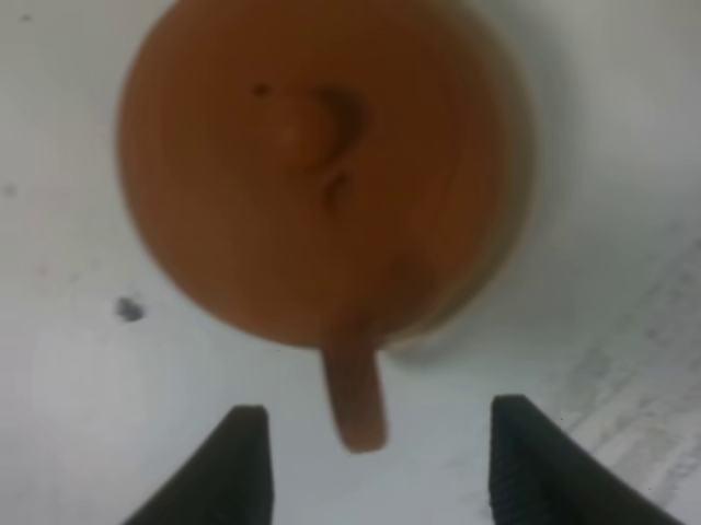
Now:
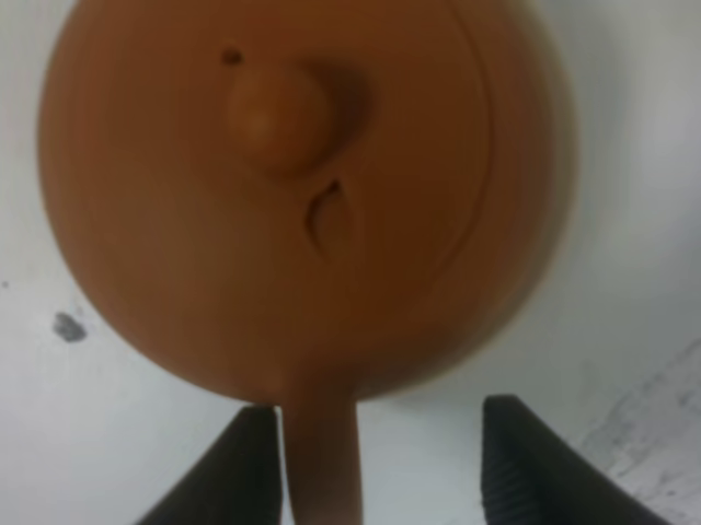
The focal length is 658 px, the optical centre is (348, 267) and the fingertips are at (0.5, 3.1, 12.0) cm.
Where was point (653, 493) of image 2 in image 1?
[635, 415]
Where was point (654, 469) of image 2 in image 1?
[633, 395]
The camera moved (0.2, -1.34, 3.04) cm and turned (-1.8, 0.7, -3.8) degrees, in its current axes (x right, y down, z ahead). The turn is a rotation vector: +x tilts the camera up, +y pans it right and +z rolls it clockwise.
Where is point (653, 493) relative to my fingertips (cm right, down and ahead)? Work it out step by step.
Same point in image 1: (635, 415)
Lens distortion: small
Without the rotation = (635, 415) rotated by (1.8, -0.7, 3.8) degrees = (614, 411)
Disparity in y = 411 - 493 = -82 px
Pixels from centre = 411 - 267 = 144 px
Depth = (focal length · move down - pixels from centre · move ahead) / disparity = (658 · (-1.34) - 144 · 3.04) / (-82) = (-881.72 - 437.76) / (-82) = -1319.48 / (-82) = 16.1 cm
Right of the camera = (x - centre x) · depth / focal length = (653 - 348) · 16.1 / 658 = 7.5 cm
Down from the camera = (y - centre y) · depth / focal length = (493 - 267) · 16.1 / 658 = 5.5 cm
Offset = (right, down, depth) - fingertips = (7.5, 5.5, 16.1) - (0.5, 3.1, 12.0) = (7.0, 2.4, 4.1) cm
Would the fingertips close on that exact spot? no
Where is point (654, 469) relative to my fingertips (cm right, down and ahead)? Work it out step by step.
Same point in image 1: (633, 395)
Lens distortion: small
Without the rotation = (633, 395) rotated by (1.8, -0.7, 3.8) degrees = (614, 391)
Disparity in y = 391 - 469 = -78 px
Pixels from centre = 391 - 267 = 124 px
Depth = (focal length · move down - pixels from centre · move ahead) / disparity = (658 · (-1.34) - 124 · 3.04) / (-78) = (-881.72 - 376.96) / (-78) = -1258.68 / (-78) = 16.1 cm
Right of the camera ≈ 7.4 cm
Down from the camera ≈ 4.9 cm
Offset = (right, down, depth) - fingertips = (7.4, 4.9, 16.1) - (0.5, 3.1, 12.0) = (6.9, 1.8, 4.1) cm
Would the fingertips close on that exact spot? no
